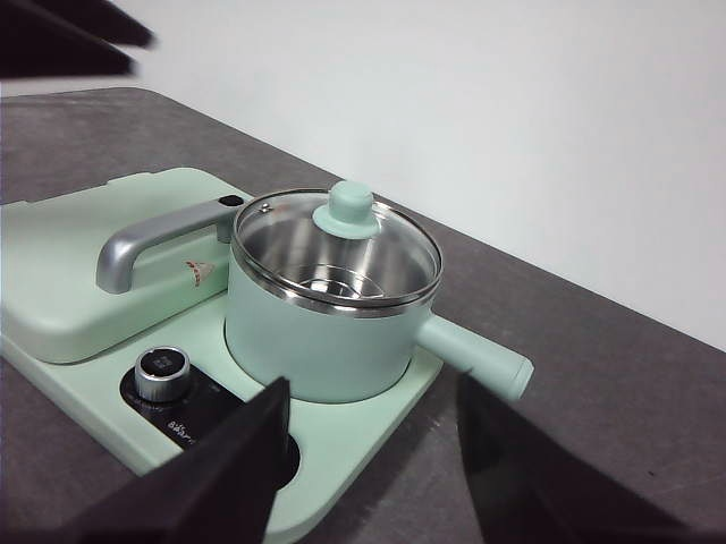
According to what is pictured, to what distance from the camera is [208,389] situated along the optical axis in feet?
1.13

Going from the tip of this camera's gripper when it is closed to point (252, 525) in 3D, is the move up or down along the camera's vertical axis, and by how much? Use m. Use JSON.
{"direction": "down", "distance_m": 0.018}

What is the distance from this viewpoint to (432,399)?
468mm

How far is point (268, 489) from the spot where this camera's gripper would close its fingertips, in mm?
33

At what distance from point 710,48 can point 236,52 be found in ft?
2.25

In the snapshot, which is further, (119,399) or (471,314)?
(471,314)

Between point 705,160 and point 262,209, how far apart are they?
0.52m

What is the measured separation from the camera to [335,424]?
349 millimetres

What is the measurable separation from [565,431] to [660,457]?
90 mm

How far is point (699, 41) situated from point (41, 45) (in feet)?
2.05

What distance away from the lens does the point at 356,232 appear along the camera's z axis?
1.165 feet

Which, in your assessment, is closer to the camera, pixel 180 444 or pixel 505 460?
pixel 505 460

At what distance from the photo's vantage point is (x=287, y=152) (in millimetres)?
899

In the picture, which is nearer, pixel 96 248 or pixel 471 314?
pixel 96 248

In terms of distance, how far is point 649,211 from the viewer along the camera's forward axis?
0.65 metres

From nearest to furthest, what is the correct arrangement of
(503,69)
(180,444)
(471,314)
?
1. (180,444)
2. (471,314)
3. (503,69)

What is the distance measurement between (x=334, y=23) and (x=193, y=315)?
0.54 metres

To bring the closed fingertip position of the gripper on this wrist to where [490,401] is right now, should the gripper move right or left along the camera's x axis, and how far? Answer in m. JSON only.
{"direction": "right", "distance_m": 0.023}

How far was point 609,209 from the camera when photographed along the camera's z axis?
67.4cm

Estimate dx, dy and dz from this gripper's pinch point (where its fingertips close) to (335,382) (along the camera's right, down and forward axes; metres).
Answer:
(-0.027, 0.048, 0.230)

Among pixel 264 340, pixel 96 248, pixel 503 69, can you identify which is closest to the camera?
pixel 264 340

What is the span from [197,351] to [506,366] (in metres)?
0.22

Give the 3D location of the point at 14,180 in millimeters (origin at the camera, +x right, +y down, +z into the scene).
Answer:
(-433, -109, 620)

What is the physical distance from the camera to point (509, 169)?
2.363ft

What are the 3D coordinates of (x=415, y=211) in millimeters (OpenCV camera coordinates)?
(69, -94, 813)

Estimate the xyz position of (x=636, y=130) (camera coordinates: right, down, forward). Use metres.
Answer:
(0.322, -0.170, 0.626)

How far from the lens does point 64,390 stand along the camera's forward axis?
0.33 m
